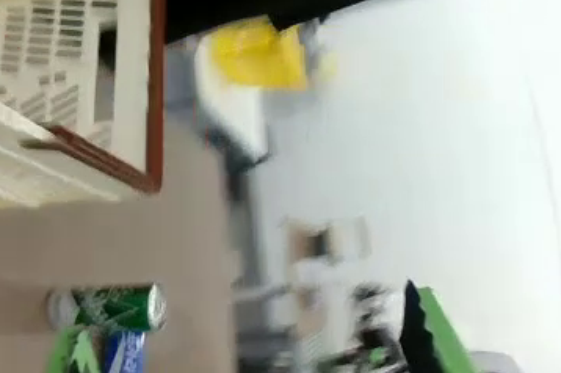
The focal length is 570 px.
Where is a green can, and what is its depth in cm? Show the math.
Location: (112, 307)
Opposite edges: (106, 287), (106, 328)
Apparent size = 328 - 287 = 41 px
Real size: about 4.5 cm
Depth = focal length * real size / apparent size = 570 * 4.5 / 41 = 62.6 cm
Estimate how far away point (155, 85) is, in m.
0.49
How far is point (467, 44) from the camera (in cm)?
394.8
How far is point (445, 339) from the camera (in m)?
0.11
